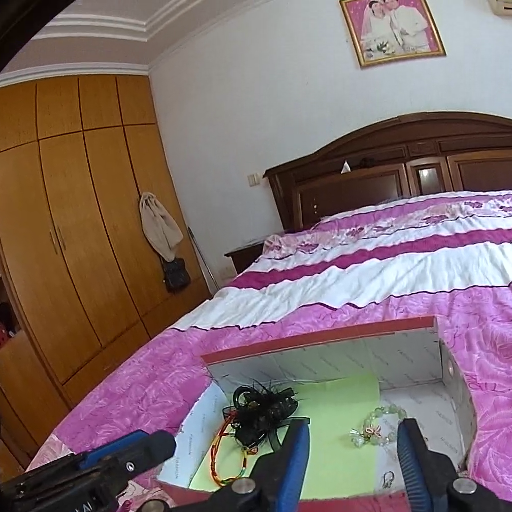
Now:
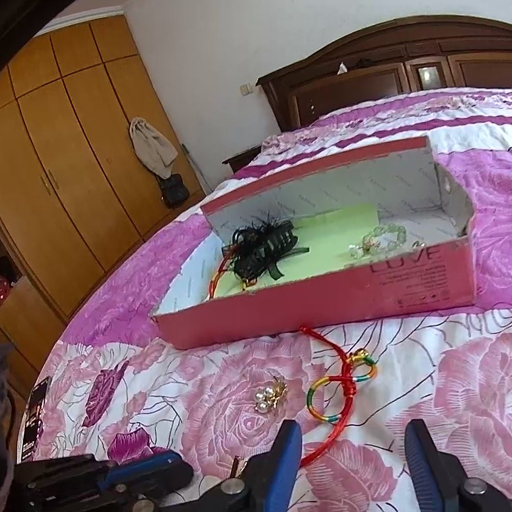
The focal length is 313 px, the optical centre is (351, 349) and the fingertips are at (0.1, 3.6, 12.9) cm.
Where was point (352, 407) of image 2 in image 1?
out of view
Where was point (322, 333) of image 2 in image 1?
out of view
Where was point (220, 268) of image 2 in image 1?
[221, 432]
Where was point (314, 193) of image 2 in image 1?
[316, 361]
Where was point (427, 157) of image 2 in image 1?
[432, 336]
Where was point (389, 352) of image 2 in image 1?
out of view
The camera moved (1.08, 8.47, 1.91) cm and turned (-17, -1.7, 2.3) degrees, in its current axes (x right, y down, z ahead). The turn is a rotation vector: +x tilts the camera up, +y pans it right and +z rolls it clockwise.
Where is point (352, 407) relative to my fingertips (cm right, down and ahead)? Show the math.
In image 1: out of view, so can't triangulate
Depth by eye ≈ 17.0 cm
Right of the camera = (x − centre x) × depth / focal length = (352 − 351) × 17.0 / 313 = 0.1 cm
Down from the camera = (y − centre y) × depth / focal length = (407 − 349) × 17.0 / 313 = 3.2 cm
Offset = (right, down, depth) − fingertips = (0.1, 3.2, 17.0) − (0.1, 3.6, 12.9) = (0.0, -0.4, 4.1) cm
If I closed now, would that point be between the fingertips? no
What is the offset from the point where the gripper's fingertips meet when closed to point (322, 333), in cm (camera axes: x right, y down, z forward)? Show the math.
In image 1: out of view, so can't triangulate
Depth by eye ≈ 21.8 cm
Right of the camera = (x − centre x) × depth / focal length = (322 − 351) × 21.8 / 313 = -2.0 cm
Down from the camera = (y − centre y) × depth / focal length = (333 − 349) × 21.8 / 313 = -1.1 cm
Offset = (right, down, depth) − fingertips = (-2.0, -1.1, 21.8) − (0.1, 3.6, 12.9) = (-2.1, -4.7, 8.9) cm
If I closed now, would that point be between the fingertips? no
